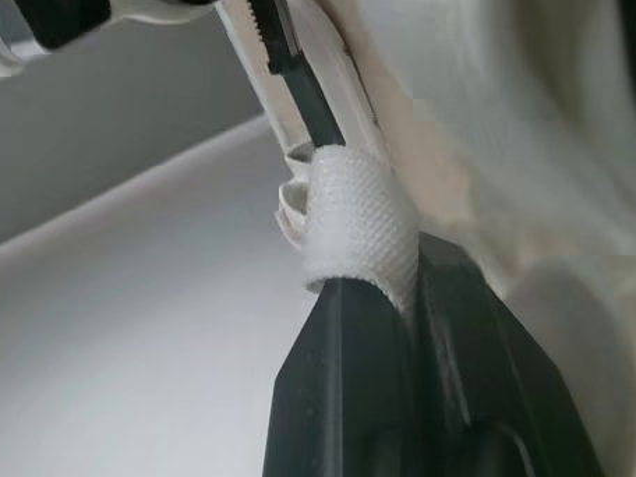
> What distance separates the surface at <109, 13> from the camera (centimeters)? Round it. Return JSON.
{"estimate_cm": 16}
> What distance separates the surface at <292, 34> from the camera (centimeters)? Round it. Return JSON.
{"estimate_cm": 21}
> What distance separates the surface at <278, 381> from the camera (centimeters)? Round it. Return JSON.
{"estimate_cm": 7}
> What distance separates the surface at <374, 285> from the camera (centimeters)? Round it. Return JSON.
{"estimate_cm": 7}
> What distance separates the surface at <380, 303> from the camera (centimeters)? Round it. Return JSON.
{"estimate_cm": 7}
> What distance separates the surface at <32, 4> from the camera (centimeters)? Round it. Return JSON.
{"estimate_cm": 13}
